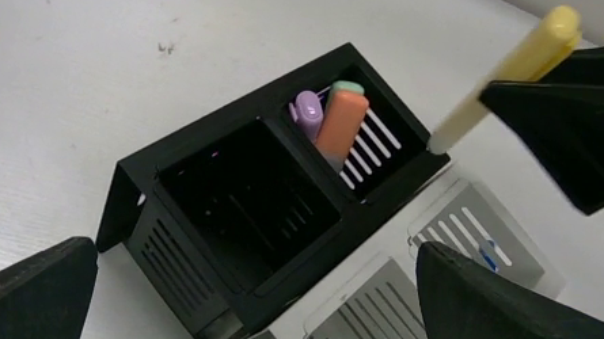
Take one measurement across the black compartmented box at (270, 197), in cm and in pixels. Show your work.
Physical size ≈ 10.5 cm
Edges: (201, 119), (331, 267)
Apparent size = √((331 - 201)² + (267 - 119)²) = 197 px
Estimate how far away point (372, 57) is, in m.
0.558
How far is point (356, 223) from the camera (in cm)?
29.5
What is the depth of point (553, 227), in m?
0.546
